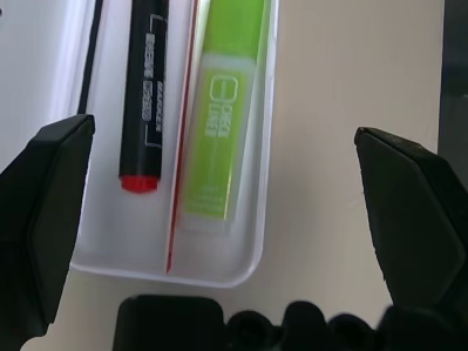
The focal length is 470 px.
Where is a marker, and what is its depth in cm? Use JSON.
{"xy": [141, 156], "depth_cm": 19.6}
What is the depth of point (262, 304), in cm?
19.1
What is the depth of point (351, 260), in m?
0.191
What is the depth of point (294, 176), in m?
0.202
